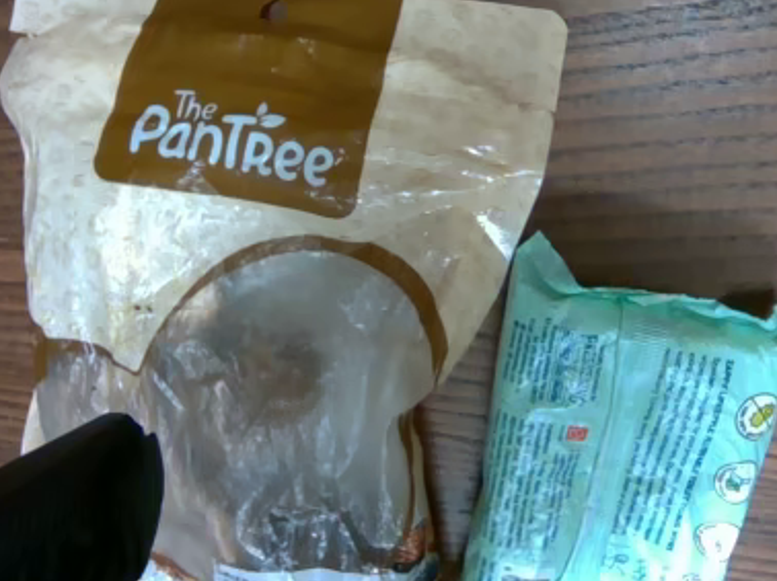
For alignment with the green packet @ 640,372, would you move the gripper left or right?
The green packet @ 640,372? right.

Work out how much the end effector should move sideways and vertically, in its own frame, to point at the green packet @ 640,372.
It's 4.3 centimetres to the right and 3.6 centimetres down in the gripper's frame.

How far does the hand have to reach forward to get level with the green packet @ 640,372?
Approx. 6.3 centimetres.

